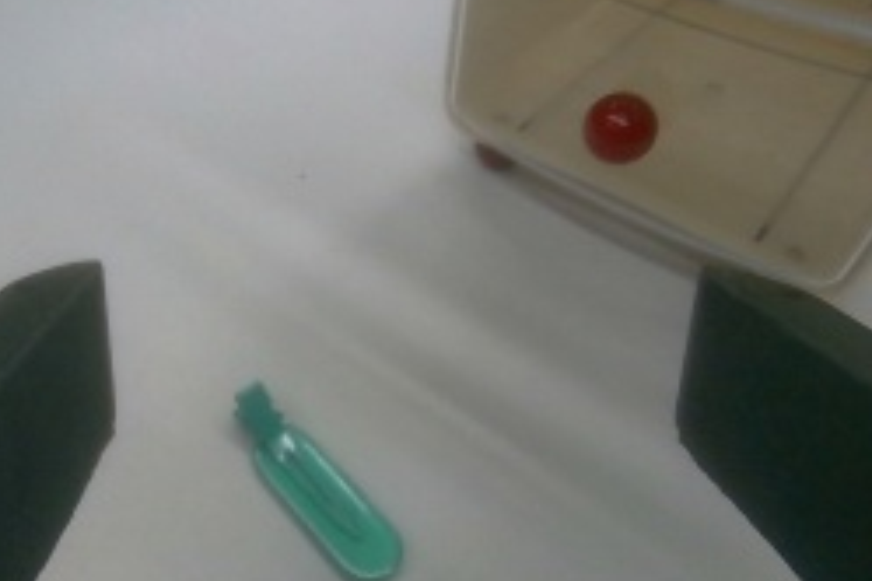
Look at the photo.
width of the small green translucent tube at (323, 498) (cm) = 1.5
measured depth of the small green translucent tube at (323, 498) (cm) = 17.7
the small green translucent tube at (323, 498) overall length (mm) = 55
